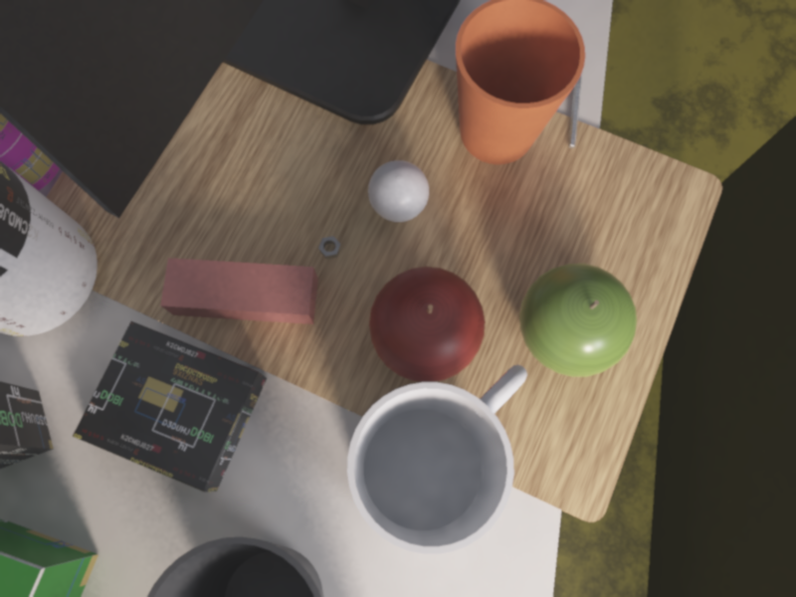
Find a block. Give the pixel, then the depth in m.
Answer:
(240,291), 0.418 m

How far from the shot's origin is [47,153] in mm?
294

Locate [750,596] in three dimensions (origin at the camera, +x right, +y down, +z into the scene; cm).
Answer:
(42.8, 36.2, 81.6)

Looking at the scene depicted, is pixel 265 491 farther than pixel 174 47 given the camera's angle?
Yes

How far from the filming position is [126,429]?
394 mm

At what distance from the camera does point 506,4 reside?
39.7cm

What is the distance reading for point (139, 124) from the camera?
340 millimetres

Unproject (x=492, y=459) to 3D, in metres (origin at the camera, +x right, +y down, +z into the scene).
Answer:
(0.051, 0.087, 0.362)

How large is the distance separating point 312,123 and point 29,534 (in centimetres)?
31.5

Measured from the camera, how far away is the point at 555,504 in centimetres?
41.0

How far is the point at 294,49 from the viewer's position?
48.0 cm

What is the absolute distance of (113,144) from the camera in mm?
328

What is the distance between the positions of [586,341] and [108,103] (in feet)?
0.895

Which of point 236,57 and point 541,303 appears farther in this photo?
point 236,57

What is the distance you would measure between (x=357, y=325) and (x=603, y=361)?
0.155 metres

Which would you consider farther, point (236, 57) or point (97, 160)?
point (236, 57)

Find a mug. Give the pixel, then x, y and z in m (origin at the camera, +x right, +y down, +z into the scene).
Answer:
(434, 465), at (0.022, 0.102, 0.412)

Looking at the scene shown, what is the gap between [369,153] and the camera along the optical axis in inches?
18.51

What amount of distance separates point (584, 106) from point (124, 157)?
314 mm
